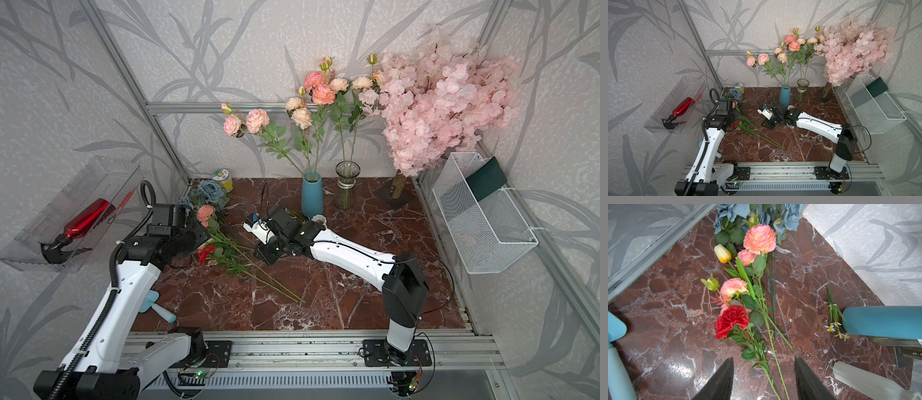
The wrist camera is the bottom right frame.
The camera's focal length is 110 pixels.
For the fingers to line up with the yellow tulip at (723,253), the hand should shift 0.104 m left.
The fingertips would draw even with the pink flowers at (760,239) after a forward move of 0.202 m.
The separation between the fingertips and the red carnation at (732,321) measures 0.126 m.
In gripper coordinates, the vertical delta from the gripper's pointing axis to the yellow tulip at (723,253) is 0.065 m up.
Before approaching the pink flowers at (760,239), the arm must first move 0.009 m left and 0.094 m up.
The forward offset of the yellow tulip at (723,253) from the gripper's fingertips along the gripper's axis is 0.236 m.
